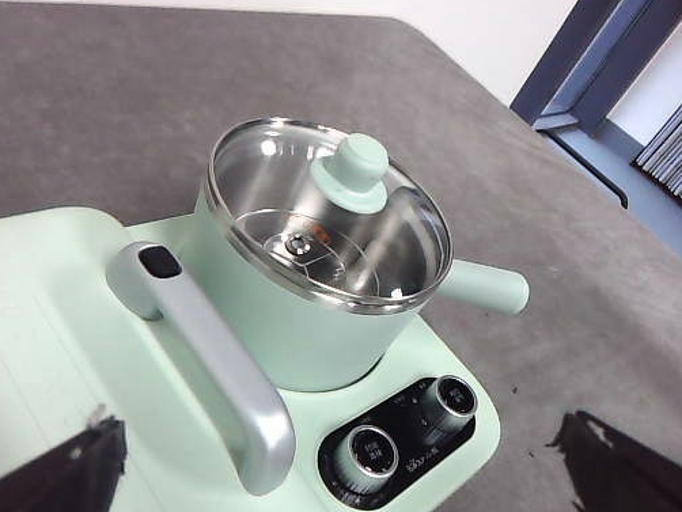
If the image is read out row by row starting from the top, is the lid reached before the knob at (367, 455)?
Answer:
Yes.
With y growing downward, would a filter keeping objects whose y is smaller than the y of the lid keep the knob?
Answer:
No.
